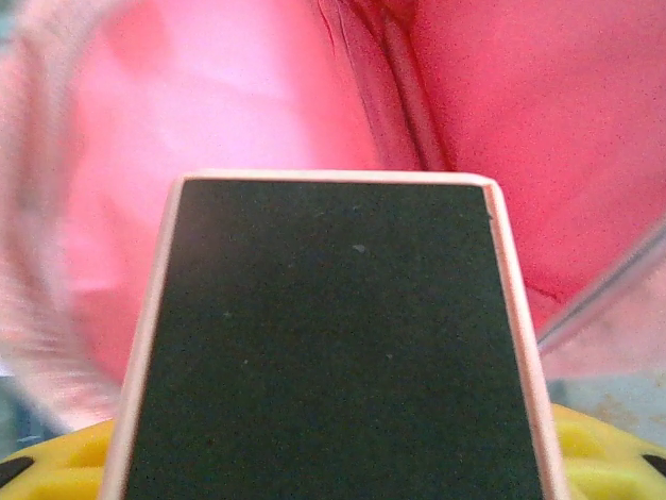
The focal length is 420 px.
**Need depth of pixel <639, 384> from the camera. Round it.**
Somewhere near 54 cm.

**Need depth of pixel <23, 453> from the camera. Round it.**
Somewhere near 7 cm.

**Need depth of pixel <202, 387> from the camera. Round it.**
Somewhere near 5 cm.

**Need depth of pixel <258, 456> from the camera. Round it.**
Somewhere near 5 cm.

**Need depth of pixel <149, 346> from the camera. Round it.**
Somewhere near 5 cm.

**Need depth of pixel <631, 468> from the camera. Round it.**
Somewhere near 6 cm.

